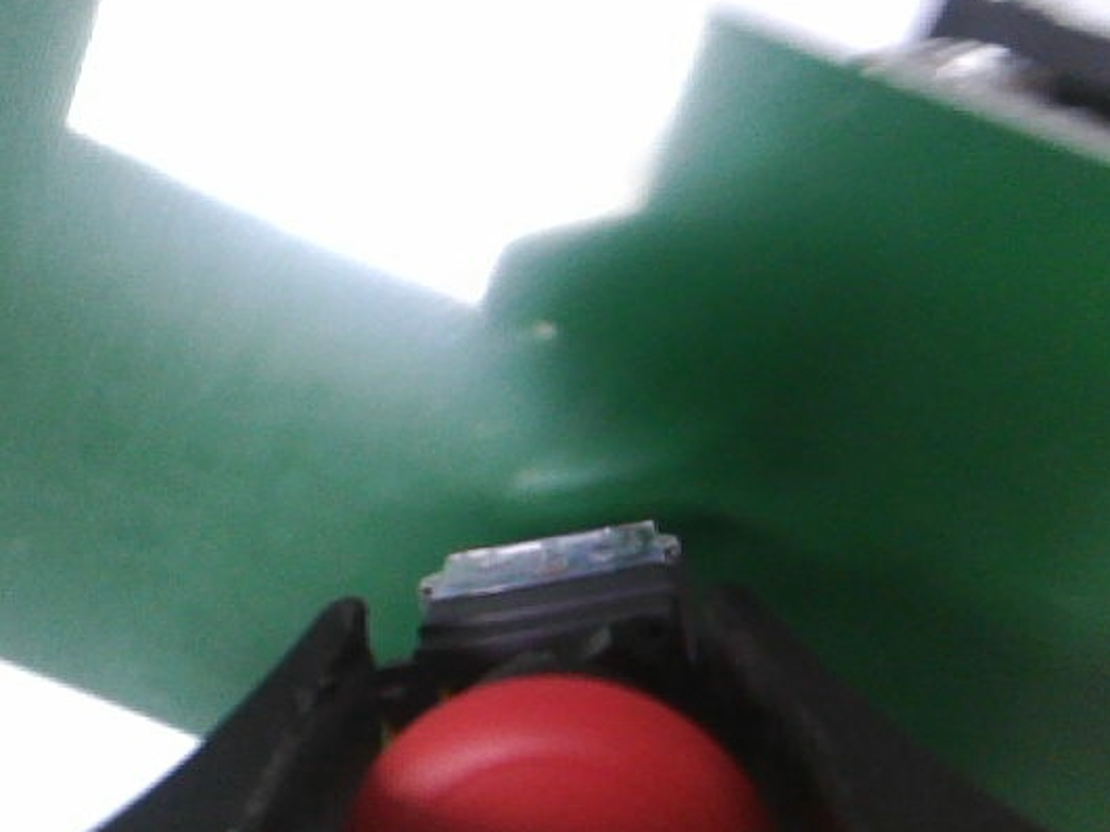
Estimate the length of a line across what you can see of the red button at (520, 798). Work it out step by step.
Actual span ≈ 3.5 cm
Endpoints: (356, 798), (757, 798)
Span in pixels = 757 - 356 = 401 px
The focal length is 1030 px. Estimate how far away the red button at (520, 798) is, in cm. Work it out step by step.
Depth = focal length × actual span / span in pixels = 1030 × 3.5 / 401 = 9.0 cm
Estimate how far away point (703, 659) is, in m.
0.105
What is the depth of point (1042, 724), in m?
0.178
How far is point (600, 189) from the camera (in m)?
0.172
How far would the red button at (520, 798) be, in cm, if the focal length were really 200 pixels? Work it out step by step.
Depth = focal length × actual span / span in pixels = 200 × 3.5 / 401 = 1.7 cm
